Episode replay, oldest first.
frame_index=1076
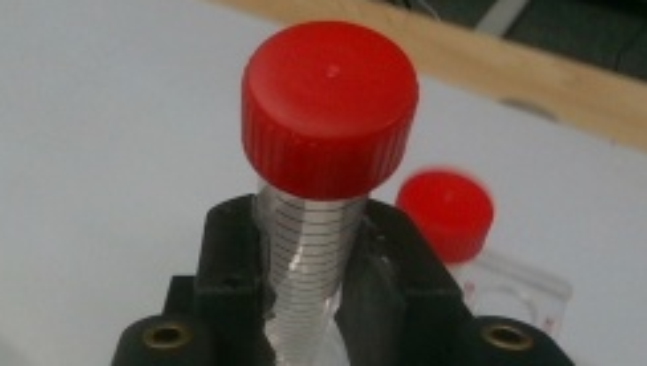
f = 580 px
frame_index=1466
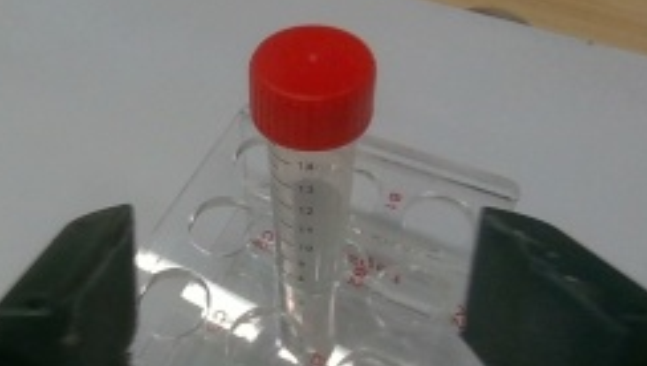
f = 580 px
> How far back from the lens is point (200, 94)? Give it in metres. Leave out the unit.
0.276
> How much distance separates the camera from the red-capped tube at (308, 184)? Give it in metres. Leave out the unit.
0.106
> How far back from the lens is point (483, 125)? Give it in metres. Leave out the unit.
0.269
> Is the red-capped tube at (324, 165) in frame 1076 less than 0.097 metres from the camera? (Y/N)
Y.
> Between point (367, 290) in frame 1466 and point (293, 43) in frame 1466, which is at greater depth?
point (367, 290) in frame 1466
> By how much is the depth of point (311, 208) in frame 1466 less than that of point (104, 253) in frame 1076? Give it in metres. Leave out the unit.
0.150
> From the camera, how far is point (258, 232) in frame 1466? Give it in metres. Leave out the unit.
0.143
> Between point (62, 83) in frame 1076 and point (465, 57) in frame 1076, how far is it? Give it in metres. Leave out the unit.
0.274
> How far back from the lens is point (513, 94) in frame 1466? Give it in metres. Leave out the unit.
0.282
